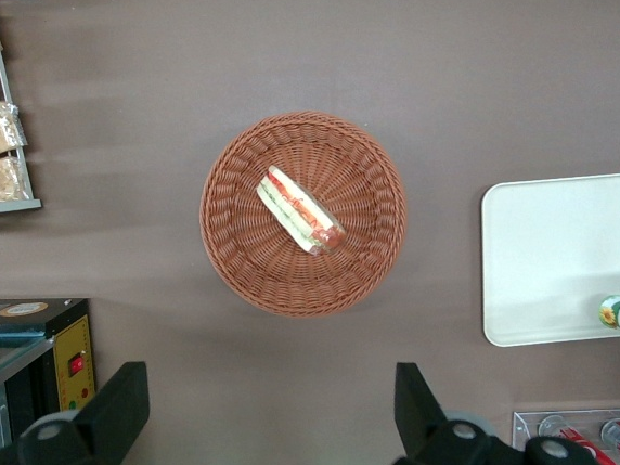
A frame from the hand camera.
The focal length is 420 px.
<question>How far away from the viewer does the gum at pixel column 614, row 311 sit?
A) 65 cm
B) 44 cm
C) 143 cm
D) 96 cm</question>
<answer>A) 65 cm</answer>
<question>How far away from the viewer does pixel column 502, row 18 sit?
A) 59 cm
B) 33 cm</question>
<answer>A) 59 cm</answer>
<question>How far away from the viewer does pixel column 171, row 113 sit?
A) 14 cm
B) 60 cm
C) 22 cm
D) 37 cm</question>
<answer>B) 60 cm</answer>
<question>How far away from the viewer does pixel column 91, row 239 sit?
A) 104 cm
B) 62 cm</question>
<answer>B) 62 cm</answer>
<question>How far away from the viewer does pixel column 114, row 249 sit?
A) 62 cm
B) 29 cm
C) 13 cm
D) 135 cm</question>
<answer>A) 62 cm</answer>
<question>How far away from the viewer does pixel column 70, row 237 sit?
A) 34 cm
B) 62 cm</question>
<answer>B) 62 cm</answer>
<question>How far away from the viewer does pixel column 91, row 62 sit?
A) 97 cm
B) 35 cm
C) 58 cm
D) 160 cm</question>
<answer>C) 58 cm</answer>
